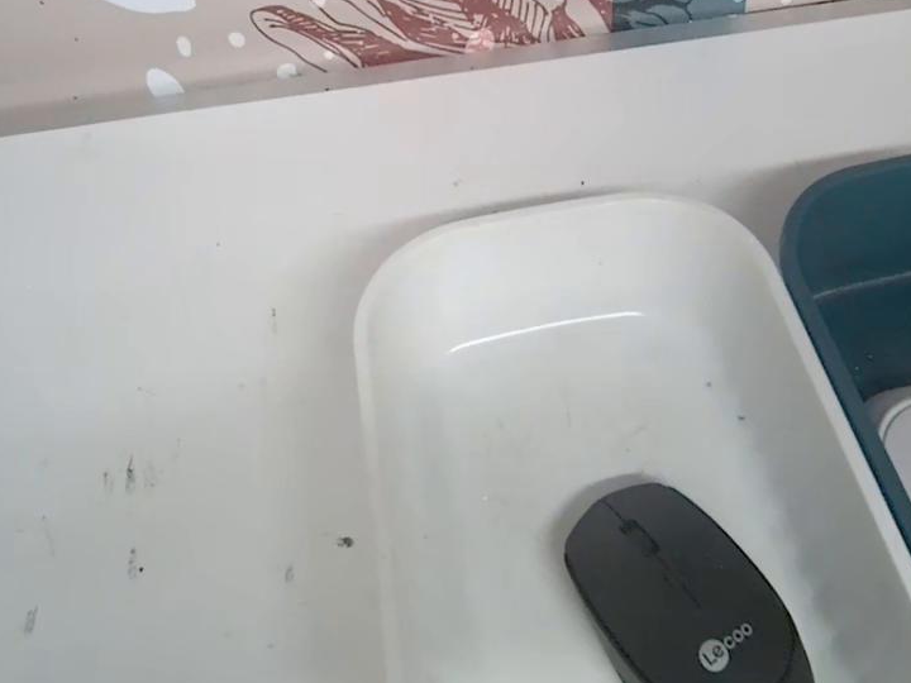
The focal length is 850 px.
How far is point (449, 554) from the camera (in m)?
0.33
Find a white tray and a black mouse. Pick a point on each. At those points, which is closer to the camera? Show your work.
White tray: pixel (580, 344), depth ≈ 38.4 cm
Black mouse: pixel (697, 629), depth ≈ 28.3 cm
Comparison: 28.3 < 38.4
Answer: black mouse
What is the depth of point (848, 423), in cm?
28.8
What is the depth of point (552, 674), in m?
0.31
